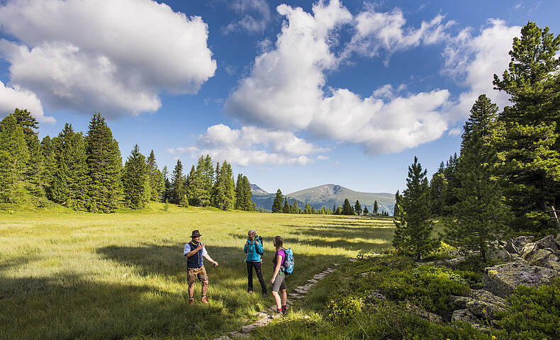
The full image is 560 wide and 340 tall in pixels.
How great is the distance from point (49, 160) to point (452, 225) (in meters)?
72.5

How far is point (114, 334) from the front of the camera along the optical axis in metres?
5.02

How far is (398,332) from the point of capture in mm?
4363

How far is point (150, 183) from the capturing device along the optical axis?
2958 inches

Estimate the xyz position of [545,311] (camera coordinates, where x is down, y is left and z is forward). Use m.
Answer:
(2.71, -5.08, 4.02)

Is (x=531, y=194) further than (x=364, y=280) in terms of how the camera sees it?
Yes

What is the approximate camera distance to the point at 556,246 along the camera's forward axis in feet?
27.0

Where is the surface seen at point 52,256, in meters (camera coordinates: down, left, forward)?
(4.93, 13.01, 12.02)

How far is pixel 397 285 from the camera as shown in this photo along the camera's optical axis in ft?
22.9

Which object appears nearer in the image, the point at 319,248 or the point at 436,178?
the point at 319,248

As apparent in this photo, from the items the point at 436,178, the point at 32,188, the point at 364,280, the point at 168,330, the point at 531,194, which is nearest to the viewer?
the point at 168,330

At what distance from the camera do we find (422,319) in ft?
15.2

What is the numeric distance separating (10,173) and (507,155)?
6327 centimetres

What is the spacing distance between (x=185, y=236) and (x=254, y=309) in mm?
16098

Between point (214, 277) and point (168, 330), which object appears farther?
point (214, 277)

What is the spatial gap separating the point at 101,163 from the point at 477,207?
59.2 meters

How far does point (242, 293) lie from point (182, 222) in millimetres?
29064

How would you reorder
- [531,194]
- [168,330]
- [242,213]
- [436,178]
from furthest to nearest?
[242,213]
[436,178]
[531,194]
[168,330]

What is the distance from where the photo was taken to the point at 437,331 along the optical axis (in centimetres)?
405

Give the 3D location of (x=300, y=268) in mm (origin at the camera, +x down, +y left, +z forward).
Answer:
(5375, -1145, 11492)

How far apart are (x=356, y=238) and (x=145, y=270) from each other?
769 inches

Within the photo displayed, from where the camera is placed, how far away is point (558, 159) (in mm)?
10922

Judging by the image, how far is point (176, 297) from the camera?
22.8ft
